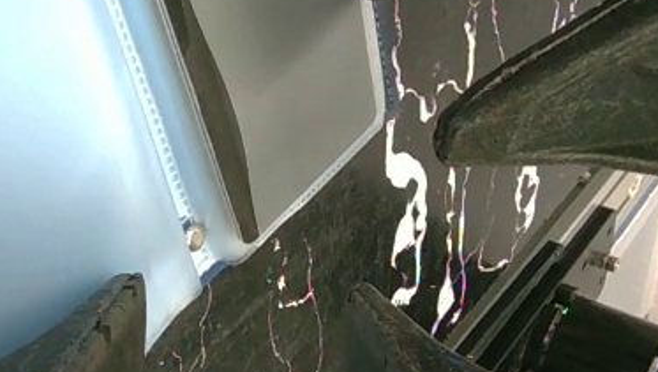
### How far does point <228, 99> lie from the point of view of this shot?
Approximately 15.2 cm

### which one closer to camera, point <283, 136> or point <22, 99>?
Point <22, 99>

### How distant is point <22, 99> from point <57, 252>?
Approximately 2.7 cm

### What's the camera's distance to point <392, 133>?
Approximately 24.3 cm

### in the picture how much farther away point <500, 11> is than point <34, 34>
Approximately 16.9 cm

